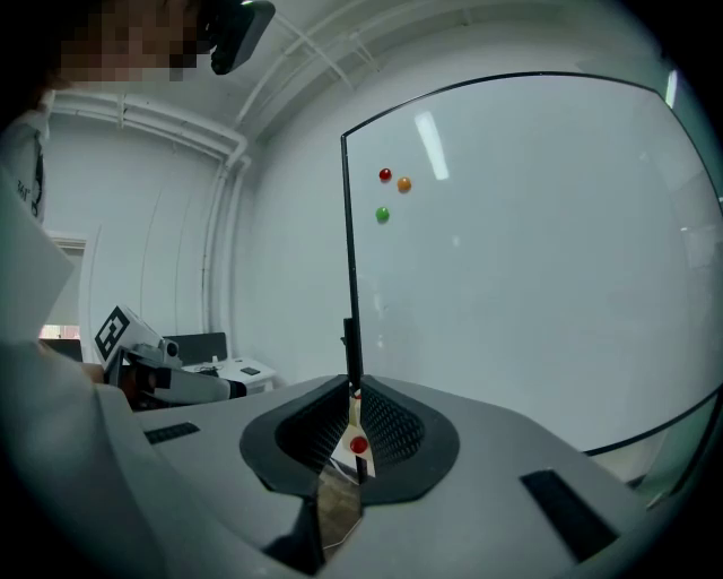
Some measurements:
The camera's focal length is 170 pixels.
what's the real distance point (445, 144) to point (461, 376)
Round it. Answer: About 47 cm.
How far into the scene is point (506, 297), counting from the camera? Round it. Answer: Somewhere near 23 cm.
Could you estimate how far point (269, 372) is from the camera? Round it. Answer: Somewhere near 103 cm.
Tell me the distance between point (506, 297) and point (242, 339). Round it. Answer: Around 182 cm, point to point.
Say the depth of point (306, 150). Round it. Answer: Depth: 117 cm.
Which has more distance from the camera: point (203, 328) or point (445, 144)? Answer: Point (203, 328), it's more distant.
